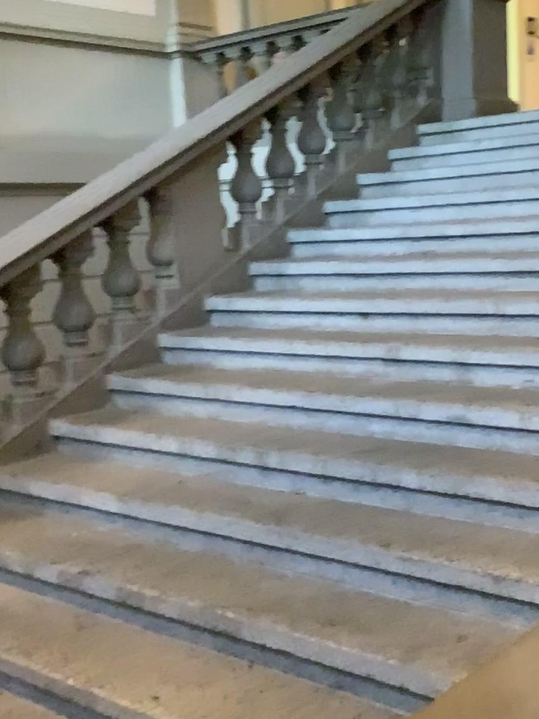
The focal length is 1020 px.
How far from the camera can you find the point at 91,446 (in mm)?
4326

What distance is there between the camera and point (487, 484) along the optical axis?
3145 mm

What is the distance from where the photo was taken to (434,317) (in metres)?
4.30

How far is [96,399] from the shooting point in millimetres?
4748

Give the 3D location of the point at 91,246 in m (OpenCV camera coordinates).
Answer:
(-0.83, -0.53, 4.82)

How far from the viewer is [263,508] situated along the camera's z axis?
3.49 metres

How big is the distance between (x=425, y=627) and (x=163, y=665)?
78cm

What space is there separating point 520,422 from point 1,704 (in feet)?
6.10

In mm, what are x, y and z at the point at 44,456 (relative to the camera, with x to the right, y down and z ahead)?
(-956, 411, 4384)

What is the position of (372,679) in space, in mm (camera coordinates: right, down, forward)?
(264, 818, 2584)

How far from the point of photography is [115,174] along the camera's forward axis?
4.94m

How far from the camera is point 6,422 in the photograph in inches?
176

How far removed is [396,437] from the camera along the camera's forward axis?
3.55 m

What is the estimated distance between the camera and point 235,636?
117 inches
